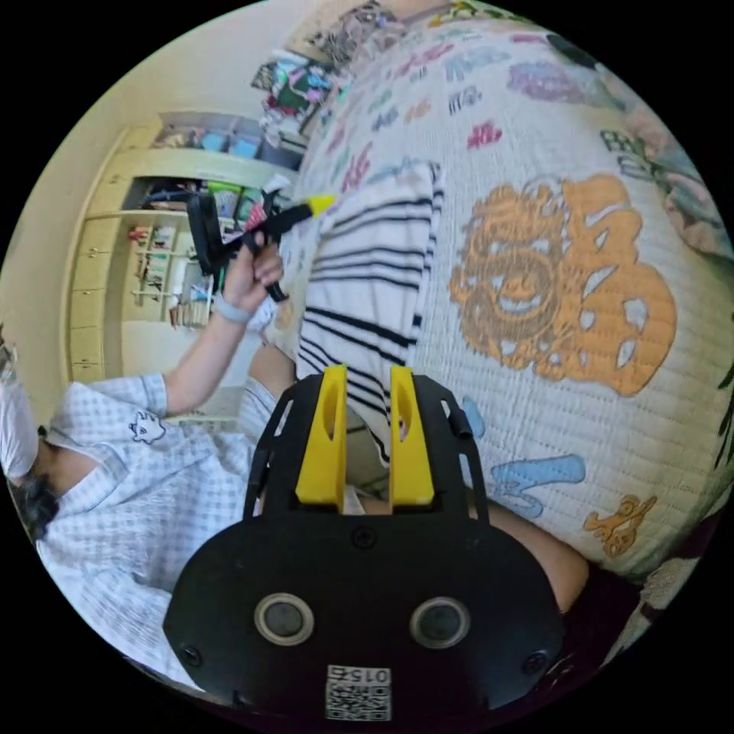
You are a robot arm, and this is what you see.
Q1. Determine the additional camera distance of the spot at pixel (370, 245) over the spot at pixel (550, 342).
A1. 5.9 inches.

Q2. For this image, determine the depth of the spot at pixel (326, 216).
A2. 14.7 inches.

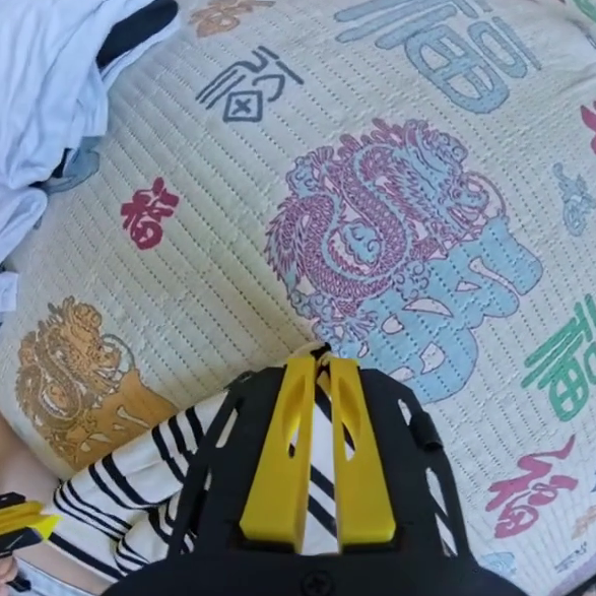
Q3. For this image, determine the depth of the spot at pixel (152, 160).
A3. 6.9 inches.

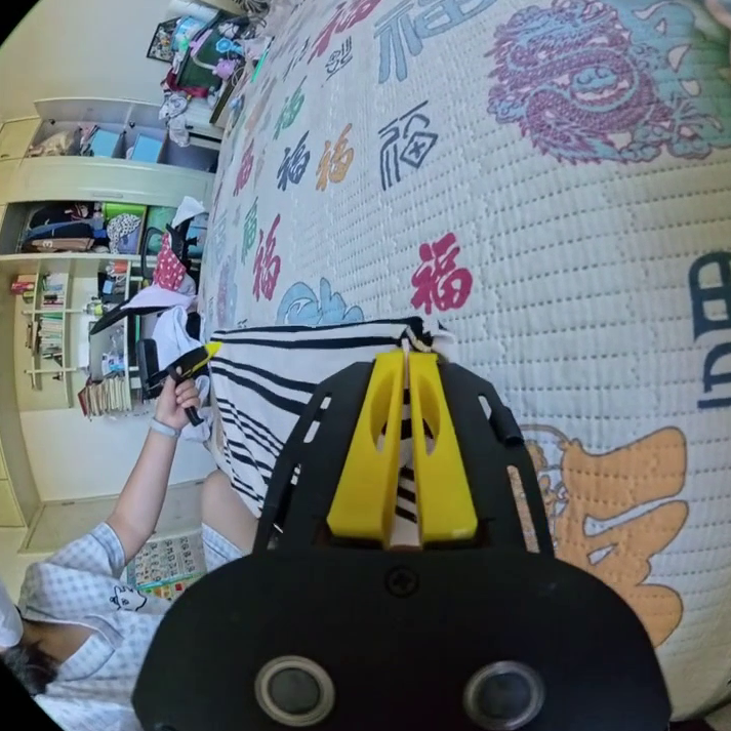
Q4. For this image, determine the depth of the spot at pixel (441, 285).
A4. 6.1 inches.

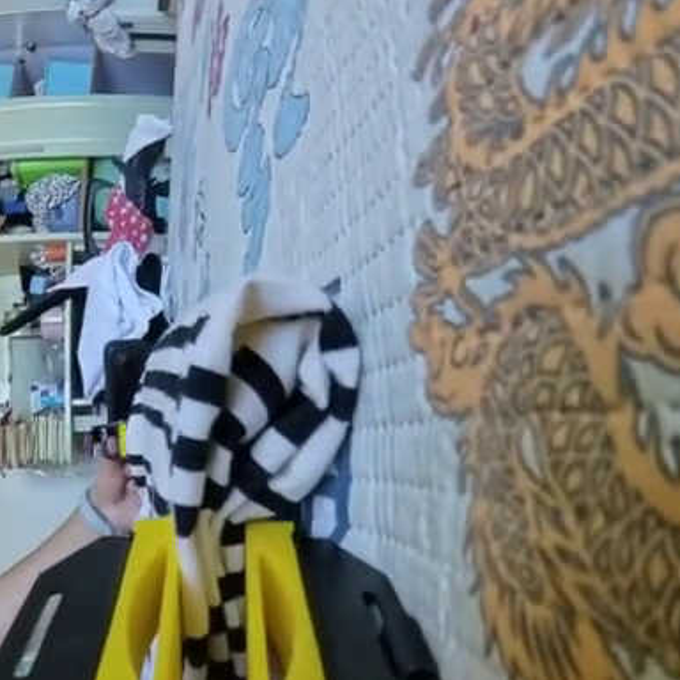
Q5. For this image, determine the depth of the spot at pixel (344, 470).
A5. 5.0 inches.

